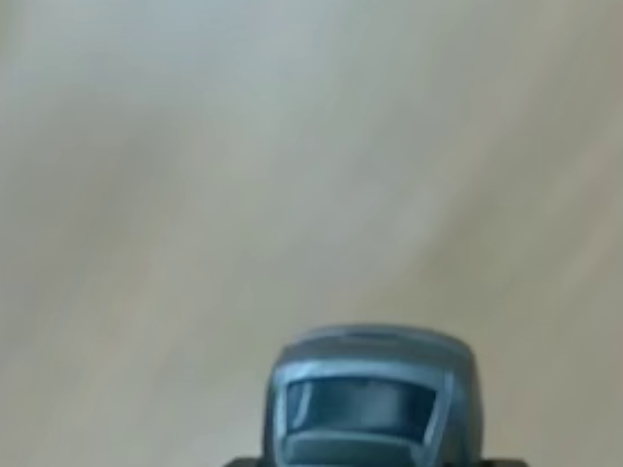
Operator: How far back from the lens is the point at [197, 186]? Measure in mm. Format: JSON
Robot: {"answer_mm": 196}
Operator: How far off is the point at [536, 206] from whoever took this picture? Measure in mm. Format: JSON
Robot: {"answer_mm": 175}
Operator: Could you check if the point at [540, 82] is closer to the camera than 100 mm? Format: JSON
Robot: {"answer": false}
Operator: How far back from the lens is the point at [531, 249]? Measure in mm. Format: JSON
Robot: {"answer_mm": 175}
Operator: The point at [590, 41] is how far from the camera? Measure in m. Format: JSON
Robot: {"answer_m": 0.168}
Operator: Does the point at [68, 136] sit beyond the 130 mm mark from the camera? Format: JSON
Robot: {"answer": true}
